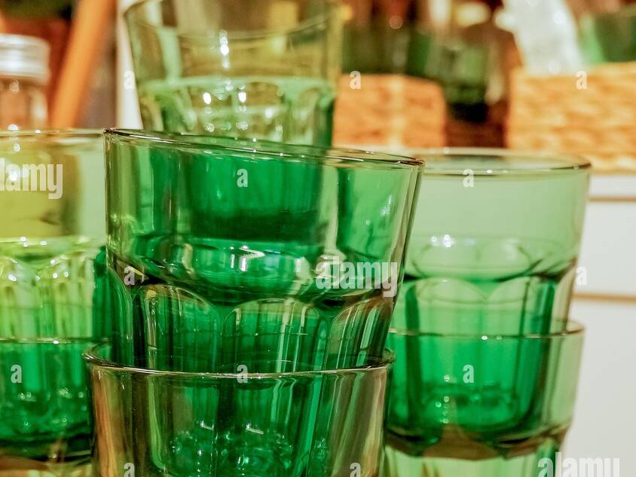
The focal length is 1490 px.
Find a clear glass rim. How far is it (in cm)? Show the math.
Pixel: (267, 148)
Opposite edges: (105, 133), (422, 163)
Apparent size = √((422 - 105)² + (163 - 133)²) = 318 px
True size ≈ 9.3 cm
Depth = focal length · true size / apparent size = 1490 · 9.3 / 318 = 43.6 cm
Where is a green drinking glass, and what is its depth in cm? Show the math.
Pixel: (249, 254)
Opposite edges: (108, 257), (402, 251)
Apparent size = √((402 - 108)² + (257 - 251)²) = 294 px
True size ≈ 8.8 cm
Depth = focal length · true size / apparent size = 1490 · 8.8 / 294 = 44.6 cm
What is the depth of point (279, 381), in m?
0.436
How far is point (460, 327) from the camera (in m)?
0.531
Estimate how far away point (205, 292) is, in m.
0.446
